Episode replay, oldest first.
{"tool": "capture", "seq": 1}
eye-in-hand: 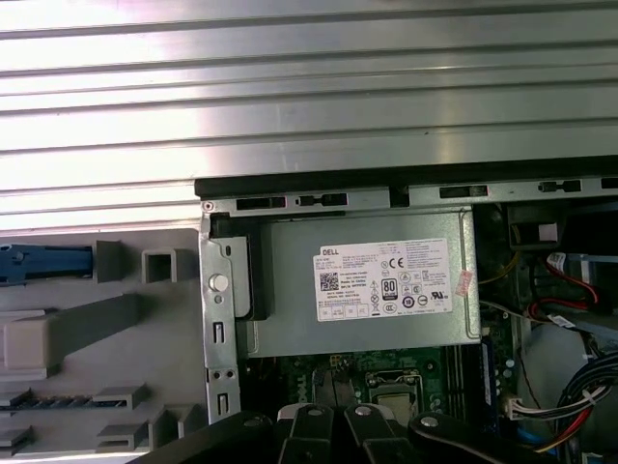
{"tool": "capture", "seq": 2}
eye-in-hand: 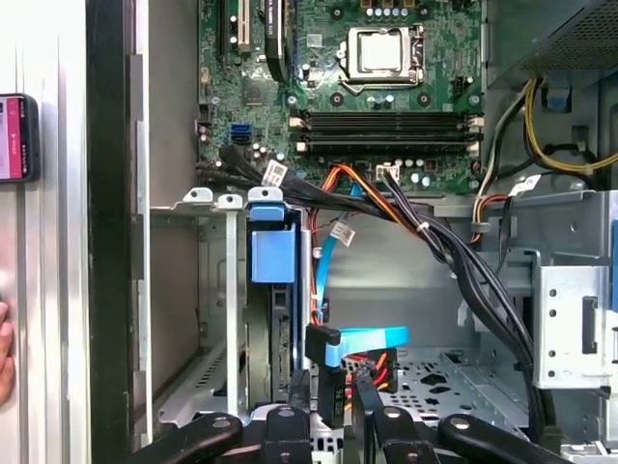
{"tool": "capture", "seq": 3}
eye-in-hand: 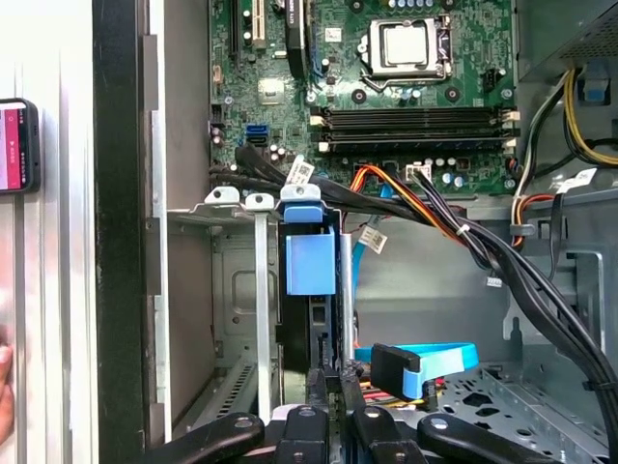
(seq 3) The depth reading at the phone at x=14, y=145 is 314 mm.
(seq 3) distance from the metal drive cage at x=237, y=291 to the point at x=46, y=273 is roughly 168 mm
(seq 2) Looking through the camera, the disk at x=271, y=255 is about 194 mm away.
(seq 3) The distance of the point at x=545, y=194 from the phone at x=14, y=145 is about 419 mm.
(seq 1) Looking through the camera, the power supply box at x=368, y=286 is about 217 mm away.
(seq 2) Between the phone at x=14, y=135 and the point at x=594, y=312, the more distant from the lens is the phone at x=14, y=135.
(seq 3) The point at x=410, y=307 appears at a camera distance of 321 mm.
